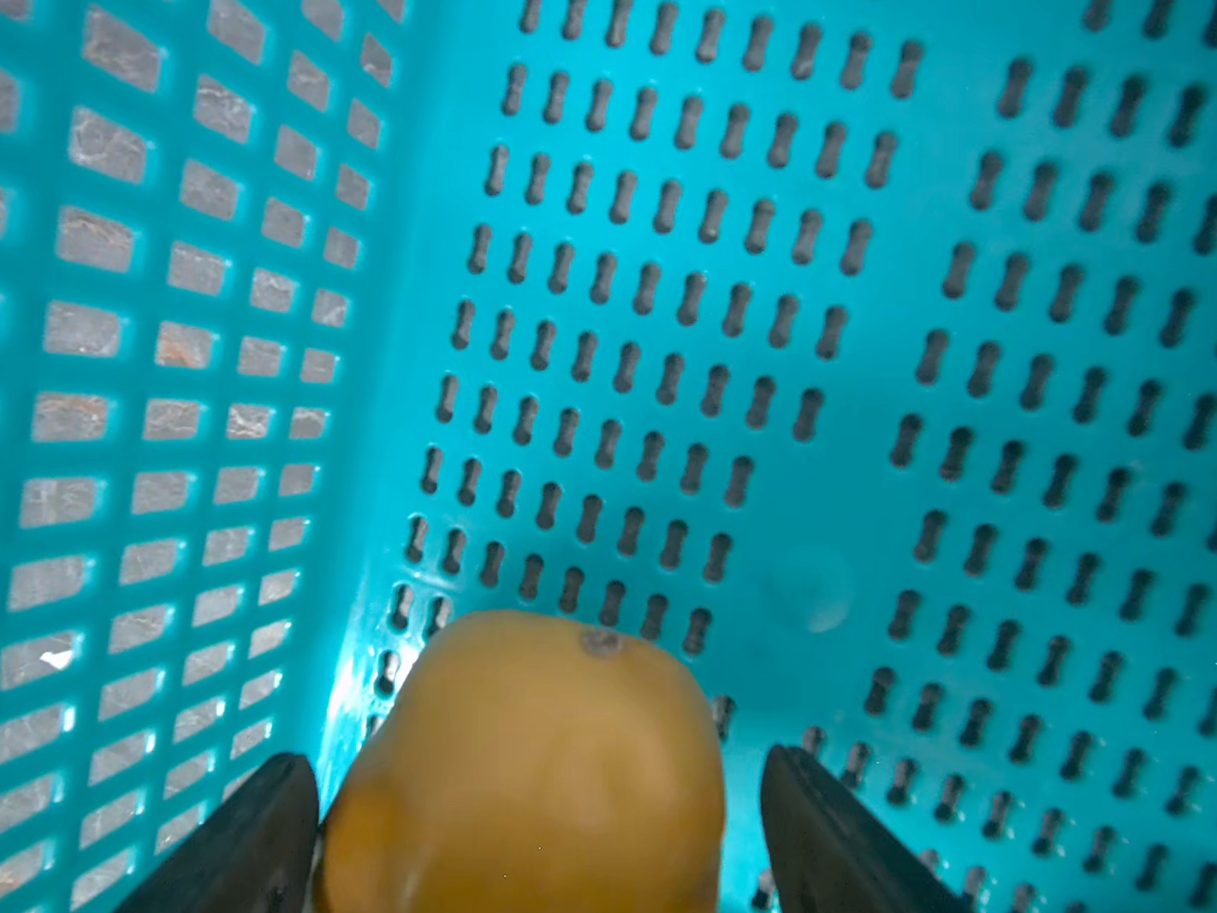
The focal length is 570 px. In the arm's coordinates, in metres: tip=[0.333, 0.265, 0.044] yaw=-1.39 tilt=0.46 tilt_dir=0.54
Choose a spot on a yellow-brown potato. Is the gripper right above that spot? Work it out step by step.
Yellow-brown potato: at (525, 785)
Where the gripper would land: (542, 778)
Offset right in the picture ≈ 0.000 m
Offset up in the picture ≈ 0.008 m
Picture right, in the arm's axes = (cos(yaw), sin(yaw)) = (cos(-1.39), sin(-1.39)) = (0.180, -0.984)
Picture up, in the arm's axes = (-sin(yaw), cos(yaw)) = (0.984, 0.180)
Move = offset right × picture right + offset up × picture up = 0.000 × (0.180, -0.984) + 0.008 × (0.984, 0.180) = (0.008, 0.001) m
New position = tip + move = (0.333, 0.265) + (0.008, 0.001) = (0.341, 0.266) m
Distance to move = √(0.008² + 0.001²) = 0.008 m
Lined up (within 0.02 m)? 0.008 < 0.02, so yes
